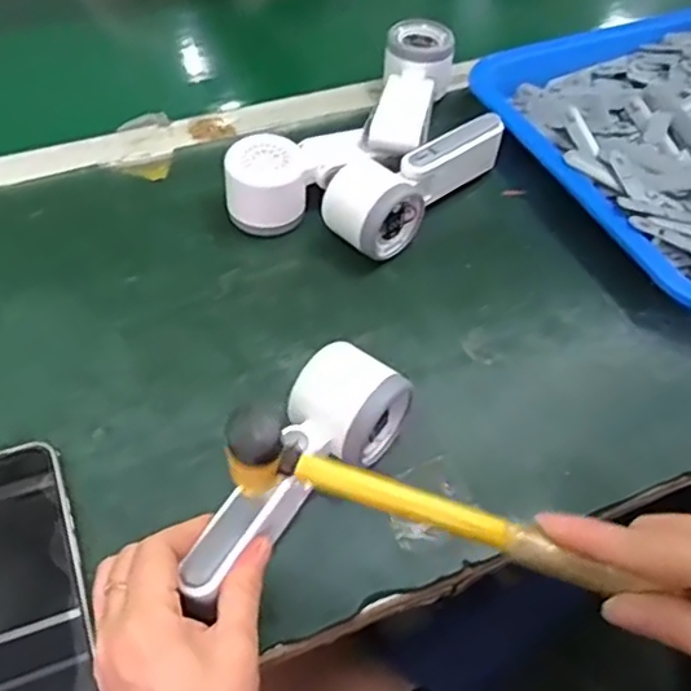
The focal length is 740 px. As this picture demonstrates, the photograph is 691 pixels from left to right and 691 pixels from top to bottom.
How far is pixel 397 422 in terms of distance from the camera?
0.438m

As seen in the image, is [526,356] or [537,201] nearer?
[526,356]

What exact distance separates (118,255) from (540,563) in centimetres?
36.7

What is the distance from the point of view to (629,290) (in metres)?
0.522

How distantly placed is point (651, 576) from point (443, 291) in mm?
270

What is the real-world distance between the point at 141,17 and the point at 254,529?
130.4cm

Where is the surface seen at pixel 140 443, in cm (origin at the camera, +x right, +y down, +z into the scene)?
(-12.4, 5.9, 44.5)

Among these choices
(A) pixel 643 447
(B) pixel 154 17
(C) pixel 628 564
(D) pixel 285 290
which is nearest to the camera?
(C) pixel 628 564

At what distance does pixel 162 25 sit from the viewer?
1.432m

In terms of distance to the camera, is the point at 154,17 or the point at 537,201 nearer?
the point at 537,201

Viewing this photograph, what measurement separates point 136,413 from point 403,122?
0.991ft

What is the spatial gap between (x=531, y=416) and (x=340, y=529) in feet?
0.464

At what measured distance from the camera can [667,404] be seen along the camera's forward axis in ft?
1.540

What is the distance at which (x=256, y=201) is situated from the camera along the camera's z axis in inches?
20.99

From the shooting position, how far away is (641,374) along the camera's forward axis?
0.482m

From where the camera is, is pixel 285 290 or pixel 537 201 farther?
pixel 537 201

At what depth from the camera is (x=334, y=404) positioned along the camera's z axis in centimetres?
41.2

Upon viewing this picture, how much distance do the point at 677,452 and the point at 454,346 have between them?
151mm

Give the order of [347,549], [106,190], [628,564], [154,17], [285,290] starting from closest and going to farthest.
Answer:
[628,564], [347,549], [285,290], [106,190], [154,17]

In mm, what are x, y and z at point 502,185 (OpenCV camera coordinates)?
(130, -132, 607)

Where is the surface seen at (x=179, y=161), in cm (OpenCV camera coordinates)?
(-13.6, -15.1, 60.4)

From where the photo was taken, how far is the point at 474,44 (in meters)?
2.035

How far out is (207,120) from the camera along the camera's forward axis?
2.094 ft
